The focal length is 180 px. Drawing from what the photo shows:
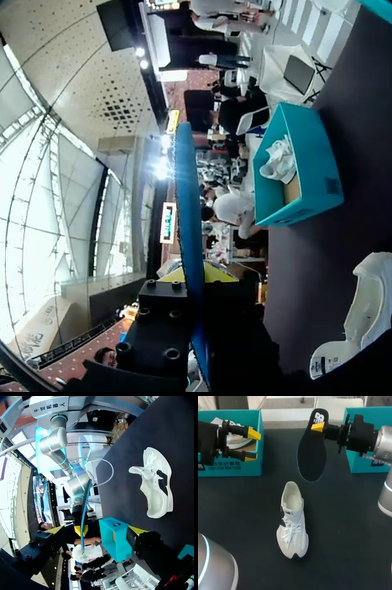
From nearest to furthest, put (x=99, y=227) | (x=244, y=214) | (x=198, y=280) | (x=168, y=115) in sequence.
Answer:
1. (x=198, y=280)
2. (x=244, y=214)
3. (x=99, y=227)
4. (x=168, y=115)

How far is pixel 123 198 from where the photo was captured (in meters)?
6.423

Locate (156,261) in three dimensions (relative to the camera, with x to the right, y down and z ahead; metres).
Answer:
(-1.675, 2.765, 6.996)

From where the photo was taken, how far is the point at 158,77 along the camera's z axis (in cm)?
542.2

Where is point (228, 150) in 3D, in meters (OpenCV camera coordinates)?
(0.929, -1.326, 4.992)

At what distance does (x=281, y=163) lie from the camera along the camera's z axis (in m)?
0.549

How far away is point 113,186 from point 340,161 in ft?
22.662

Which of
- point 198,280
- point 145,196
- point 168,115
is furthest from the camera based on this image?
point 145,196

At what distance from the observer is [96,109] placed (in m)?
5.100

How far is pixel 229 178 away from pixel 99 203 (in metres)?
4.600

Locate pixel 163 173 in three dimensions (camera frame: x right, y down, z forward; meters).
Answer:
(-1.311, -0.910, 6.971)

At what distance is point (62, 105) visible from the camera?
391.1 cm

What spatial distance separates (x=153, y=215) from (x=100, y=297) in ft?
12.843

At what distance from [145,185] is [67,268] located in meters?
4.364

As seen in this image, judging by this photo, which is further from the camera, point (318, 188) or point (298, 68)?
point (298, 68)

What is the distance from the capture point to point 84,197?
5.179m

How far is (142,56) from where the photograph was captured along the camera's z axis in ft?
13.444

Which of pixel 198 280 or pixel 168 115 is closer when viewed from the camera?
pixel 198 280

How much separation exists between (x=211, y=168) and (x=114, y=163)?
3807mm

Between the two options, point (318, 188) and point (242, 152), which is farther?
point (242, 152)

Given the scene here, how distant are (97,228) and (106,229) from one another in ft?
1.541

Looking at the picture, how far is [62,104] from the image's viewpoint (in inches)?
152.99

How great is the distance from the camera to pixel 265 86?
1.301 m
